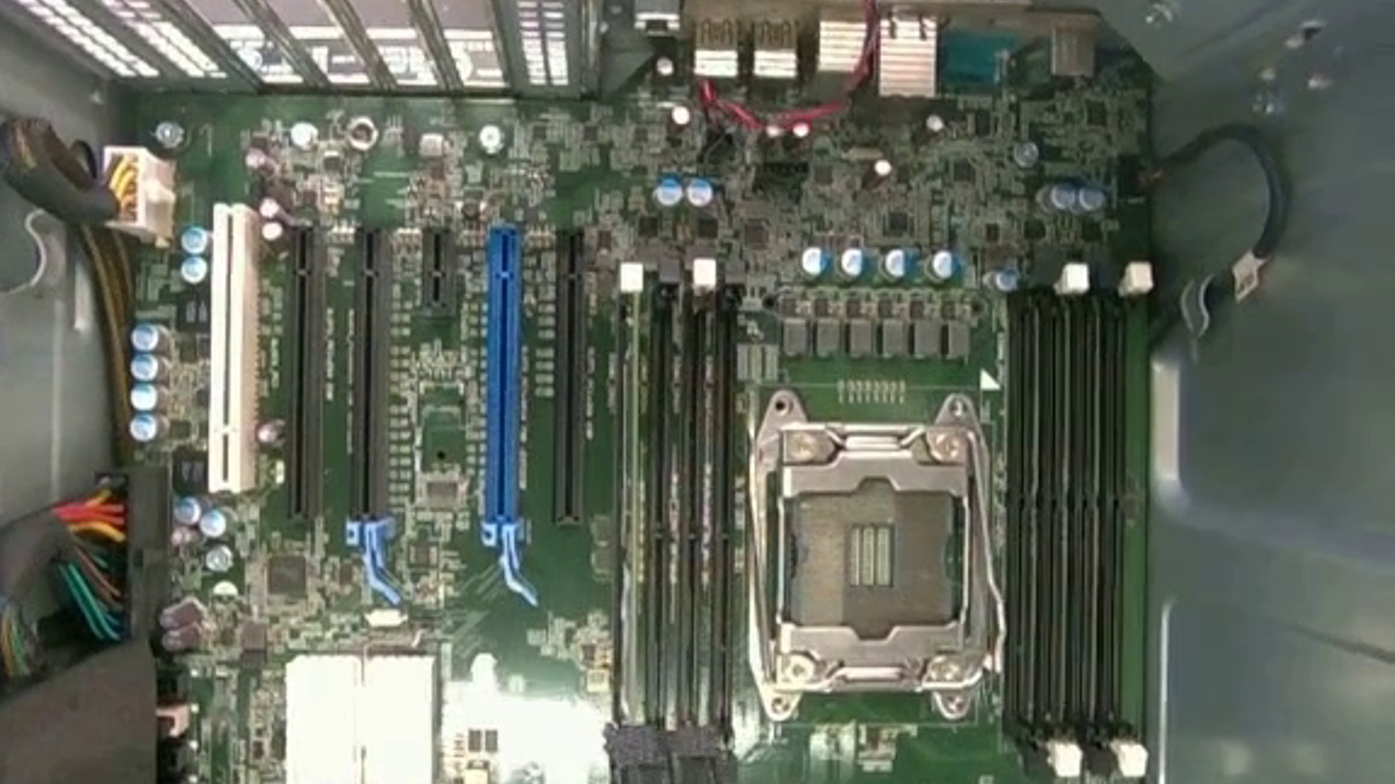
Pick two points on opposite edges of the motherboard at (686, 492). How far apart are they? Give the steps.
Real span ≈ 30.8 cm
Opposite edges: (179, 500), (1144, 485)
Apparent span = √((1144 - 179)² + (500 - 485)²) = 965 px
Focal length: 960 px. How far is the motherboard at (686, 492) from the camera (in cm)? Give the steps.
Distance from the camera = focal length · real span / apparent span = 960 · 30.8 / 965 = 30.6 cm
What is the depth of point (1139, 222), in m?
0.312
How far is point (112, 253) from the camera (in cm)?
28.9
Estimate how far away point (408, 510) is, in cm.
30.2
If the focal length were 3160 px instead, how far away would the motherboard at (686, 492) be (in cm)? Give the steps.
Distance from the camera = focal length · real span / apparent span = 3160 · 30.8 / 965 = 100.9 cm
